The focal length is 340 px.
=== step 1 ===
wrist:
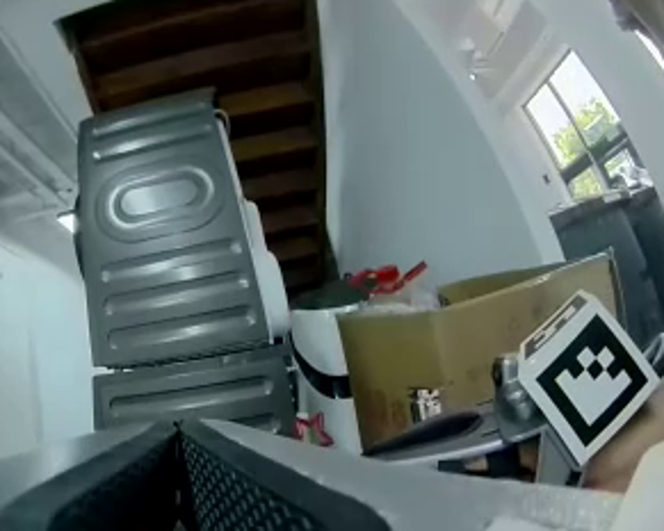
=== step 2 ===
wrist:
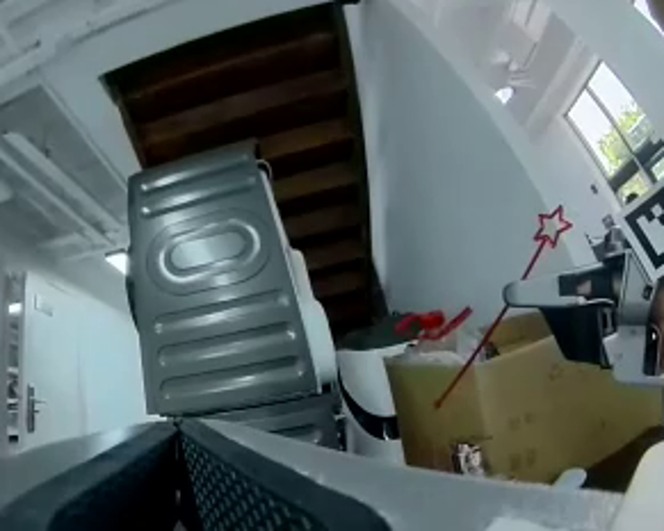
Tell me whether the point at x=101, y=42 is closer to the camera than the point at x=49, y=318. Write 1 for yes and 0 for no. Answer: 1
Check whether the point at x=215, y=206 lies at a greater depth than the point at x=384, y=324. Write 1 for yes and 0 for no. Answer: 0
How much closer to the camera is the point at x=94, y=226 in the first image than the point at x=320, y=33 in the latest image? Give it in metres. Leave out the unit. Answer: 0.803
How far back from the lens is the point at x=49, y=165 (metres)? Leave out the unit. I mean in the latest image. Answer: 1.405
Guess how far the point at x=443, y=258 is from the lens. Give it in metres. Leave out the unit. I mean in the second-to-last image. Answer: 1.532
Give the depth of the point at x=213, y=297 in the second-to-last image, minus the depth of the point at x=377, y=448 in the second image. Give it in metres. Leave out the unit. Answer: -0.658
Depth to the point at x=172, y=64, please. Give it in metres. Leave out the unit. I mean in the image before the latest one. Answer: 1.440
